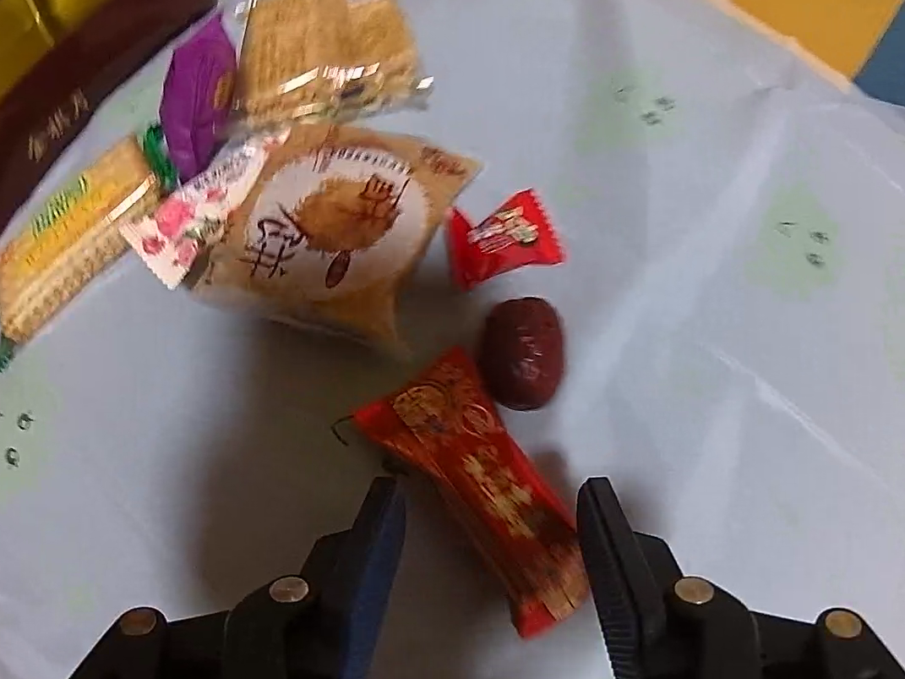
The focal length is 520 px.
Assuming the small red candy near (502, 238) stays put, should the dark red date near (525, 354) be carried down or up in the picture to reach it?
up

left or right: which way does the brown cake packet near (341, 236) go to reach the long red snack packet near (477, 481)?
right

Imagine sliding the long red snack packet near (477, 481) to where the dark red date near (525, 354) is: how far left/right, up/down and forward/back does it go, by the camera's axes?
right by 13 mm, up by 33 mm, forward by 10 mm

